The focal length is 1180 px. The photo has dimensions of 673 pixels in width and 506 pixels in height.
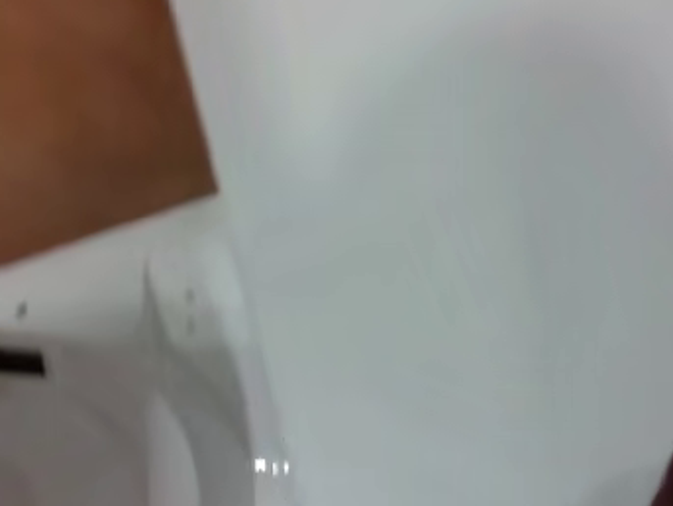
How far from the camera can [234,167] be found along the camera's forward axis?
12.19 inches

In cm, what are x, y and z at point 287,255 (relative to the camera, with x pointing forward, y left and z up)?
(30.2, 1.2, -0.1)

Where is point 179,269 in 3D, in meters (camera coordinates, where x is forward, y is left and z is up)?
(0.690, 0.090, -0.010)

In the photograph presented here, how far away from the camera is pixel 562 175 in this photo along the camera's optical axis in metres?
0.283

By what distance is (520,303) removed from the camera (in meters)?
0.282

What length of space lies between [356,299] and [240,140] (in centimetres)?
5.2

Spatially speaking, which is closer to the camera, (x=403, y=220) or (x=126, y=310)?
(x=403, y=220)

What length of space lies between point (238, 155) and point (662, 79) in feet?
0.352

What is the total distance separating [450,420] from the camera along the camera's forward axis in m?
0.285

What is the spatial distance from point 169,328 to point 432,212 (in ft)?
1.362

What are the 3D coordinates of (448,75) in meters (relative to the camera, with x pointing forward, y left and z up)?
(0.295, -0.028, 0.044)

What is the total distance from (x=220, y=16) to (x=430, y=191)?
0.244 ft

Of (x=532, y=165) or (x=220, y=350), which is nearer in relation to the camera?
(x=532, y=165)

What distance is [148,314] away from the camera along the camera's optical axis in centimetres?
69.2

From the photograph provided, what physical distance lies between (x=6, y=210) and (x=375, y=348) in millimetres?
882

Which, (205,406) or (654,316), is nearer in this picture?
(654,316)

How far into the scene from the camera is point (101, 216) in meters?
1.083

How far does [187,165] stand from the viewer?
1064mm

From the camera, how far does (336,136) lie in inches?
11.91

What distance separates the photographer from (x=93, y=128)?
1.096m
